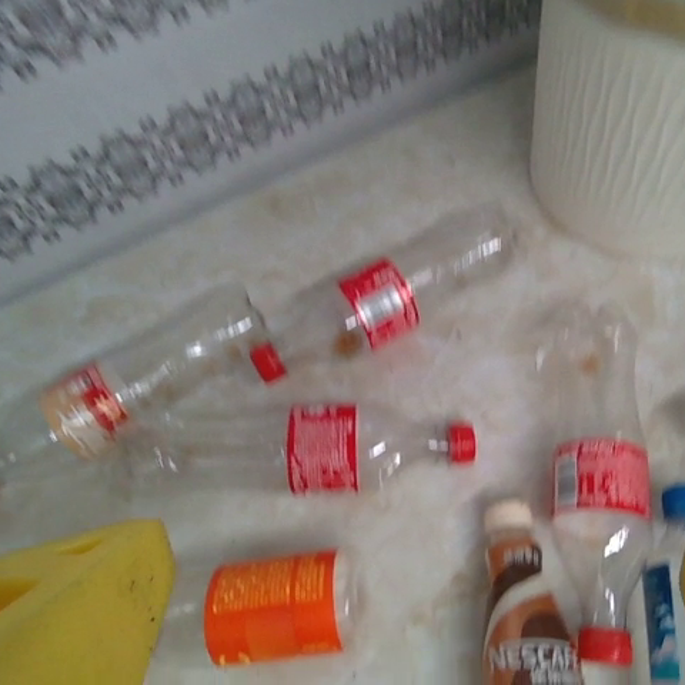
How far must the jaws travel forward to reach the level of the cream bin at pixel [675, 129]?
Approx. 0.337 meters.
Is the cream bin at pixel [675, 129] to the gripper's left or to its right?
Right.
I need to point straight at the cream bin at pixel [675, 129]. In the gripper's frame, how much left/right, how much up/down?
0.168 meters right; 0.039 meters up.
